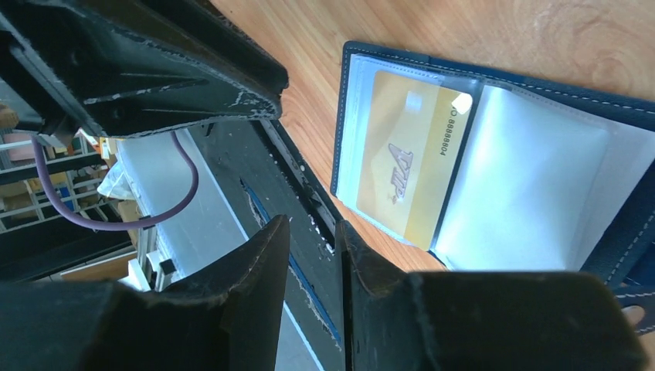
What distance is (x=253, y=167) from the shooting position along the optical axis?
12.69 inches

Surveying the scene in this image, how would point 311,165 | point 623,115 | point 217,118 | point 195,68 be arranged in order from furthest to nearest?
point 311,165 → point 217,118 → point 195,68 → point 623,115

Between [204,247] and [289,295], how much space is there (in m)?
0.221

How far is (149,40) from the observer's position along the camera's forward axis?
0.390 feet

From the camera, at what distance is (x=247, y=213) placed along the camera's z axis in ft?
1.159

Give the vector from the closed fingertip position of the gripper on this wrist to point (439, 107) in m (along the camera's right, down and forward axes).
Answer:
(0.059, -0.053, 0.002)

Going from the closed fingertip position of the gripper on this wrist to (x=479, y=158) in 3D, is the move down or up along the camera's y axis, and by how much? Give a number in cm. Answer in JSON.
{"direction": "up", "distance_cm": 2.9}

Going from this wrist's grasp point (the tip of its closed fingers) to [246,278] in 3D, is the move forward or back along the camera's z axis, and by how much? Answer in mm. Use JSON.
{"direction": "back", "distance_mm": 68}

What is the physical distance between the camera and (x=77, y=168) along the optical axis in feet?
13.721

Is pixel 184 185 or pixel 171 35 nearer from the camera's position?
pixel 171 35

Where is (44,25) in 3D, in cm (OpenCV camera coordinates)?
(-9.6, -5.4, 11.3)

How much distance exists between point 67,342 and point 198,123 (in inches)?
5.73

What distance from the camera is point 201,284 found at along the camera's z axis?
75 millimetres

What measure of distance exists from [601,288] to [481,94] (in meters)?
0.121

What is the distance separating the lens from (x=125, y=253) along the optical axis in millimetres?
4185

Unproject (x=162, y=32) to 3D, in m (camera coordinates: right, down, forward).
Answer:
(-0.060, -0.056, 0.121)

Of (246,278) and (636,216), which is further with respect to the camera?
(636,216)

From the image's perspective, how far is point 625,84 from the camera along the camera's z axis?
0.369 feet

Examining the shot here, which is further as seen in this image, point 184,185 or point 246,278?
point 184,185

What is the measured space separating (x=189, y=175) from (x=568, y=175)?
0.432m

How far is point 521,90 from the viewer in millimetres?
129

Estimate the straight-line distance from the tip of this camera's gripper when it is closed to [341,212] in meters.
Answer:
0.097

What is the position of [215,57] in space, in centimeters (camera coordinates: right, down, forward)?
(-4.4, -5.1, 13.5)

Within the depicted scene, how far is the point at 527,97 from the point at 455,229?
0.069m

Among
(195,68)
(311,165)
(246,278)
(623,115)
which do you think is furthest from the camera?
(311,165)

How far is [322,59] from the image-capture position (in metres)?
0.214

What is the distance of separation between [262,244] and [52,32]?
0.347 ft
